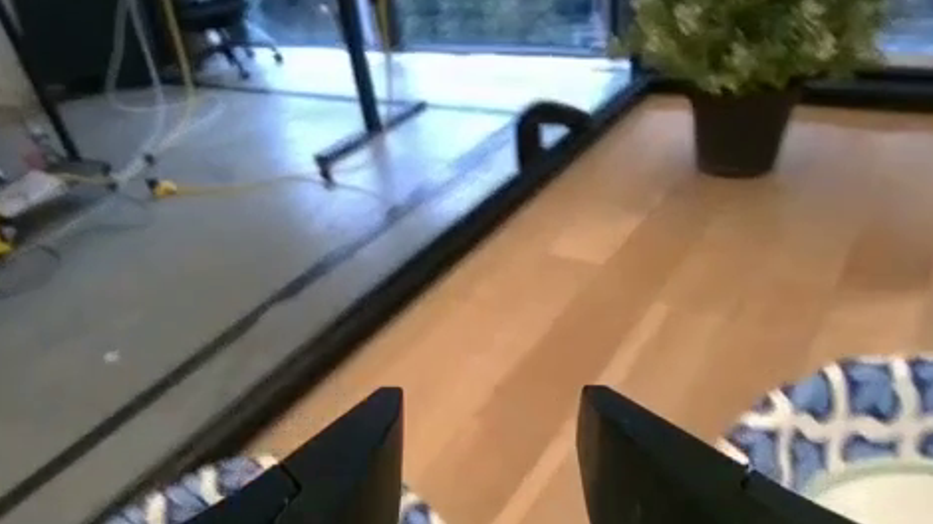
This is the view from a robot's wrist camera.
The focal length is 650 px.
[INFO] gripper-frame in-plane TCP move to the plant (centimetres): 21 right / 10 up
[INFO] fingertip plane to the plant (centimetres): 38
